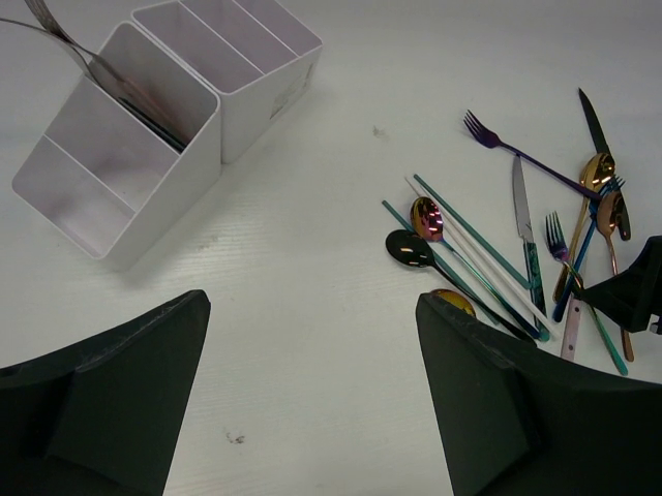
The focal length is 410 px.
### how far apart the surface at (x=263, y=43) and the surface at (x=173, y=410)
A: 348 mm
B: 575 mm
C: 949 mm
A

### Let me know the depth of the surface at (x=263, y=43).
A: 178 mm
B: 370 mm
B

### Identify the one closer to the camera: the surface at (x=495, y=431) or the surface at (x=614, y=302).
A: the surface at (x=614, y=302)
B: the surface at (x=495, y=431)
B

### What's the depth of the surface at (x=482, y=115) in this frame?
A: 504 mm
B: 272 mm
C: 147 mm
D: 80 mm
A

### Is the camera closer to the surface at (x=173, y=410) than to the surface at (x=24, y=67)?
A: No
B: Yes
B

